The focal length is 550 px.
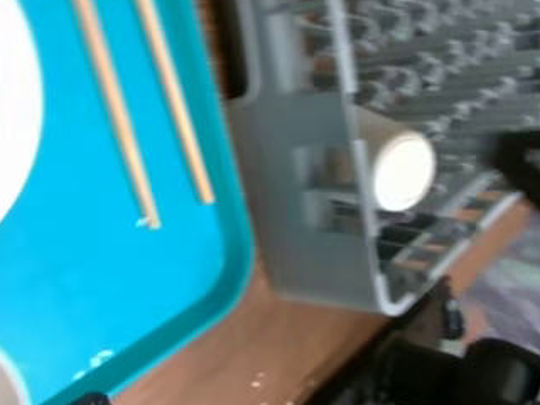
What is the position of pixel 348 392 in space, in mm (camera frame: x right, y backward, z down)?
(70, -476, 169)

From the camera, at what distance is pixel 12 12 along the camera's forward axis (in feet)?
0.878

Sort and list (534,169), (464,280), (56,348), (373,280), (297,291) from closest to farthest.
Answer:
1. (534,169)
2. (56,348)
3. (373,280)
4. (297,291)
5. (464,280)

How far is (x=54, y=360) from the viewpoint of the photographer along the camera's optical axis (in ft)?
1.024

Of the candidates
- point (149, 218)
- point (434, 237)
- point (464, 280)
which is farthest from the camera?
point (464, 280)

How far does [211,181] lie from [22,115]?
0.137 m

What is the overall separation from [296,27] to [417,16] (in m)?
0.228

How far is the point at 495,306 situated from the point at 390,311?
2.530 feet

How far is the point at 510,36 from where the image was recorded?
0.659 m

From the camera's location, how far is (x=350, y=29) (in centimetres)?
46.2

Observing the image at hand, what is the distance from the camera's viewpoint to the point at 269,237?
415 mm

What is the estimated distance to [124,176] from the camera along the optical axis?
0.335 m

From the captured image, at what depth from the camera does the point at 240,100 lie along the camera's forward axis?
38.1 cm

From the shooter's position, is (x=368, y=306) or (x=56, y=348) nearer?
(x=56, y=348)

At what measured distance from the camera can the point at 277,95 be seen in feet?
1.188

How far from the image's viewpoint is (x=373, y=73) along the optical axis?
48.0cm

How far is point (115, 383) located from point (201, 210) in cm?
12.2

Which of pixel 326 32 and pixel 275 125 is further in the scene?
pixel 275 125

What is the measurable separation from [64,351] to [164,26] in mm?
202

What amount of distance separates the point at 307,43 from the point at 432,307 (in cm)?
36.4

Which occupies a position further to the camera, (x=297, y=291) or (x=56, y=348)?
(x=297, y=291)

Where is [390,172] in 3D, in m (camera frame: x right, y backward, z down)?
(0.080, -0.360, -0.019)

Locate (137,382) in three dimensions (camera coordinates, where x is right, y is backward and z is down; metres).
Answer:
(-0.084, -0.355, 0.116)
